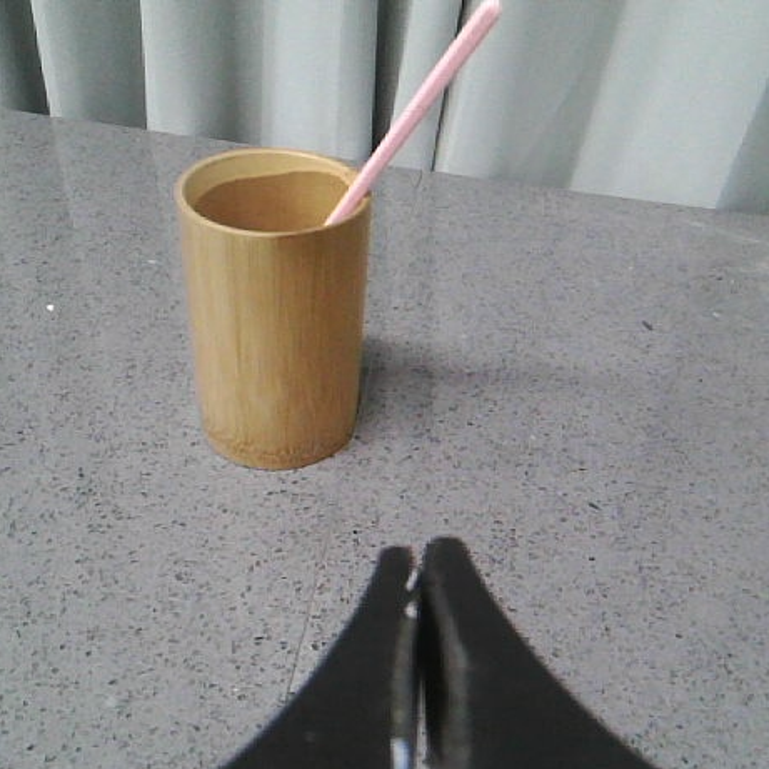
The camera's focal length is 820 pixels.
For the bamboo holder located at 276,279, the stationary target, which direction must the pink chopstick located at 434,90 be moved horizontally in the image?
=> left
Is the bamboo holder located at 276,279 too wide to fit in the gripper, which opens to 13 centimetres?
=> no
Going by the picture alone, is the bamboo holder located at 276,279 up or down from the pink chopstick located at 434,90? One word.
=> down
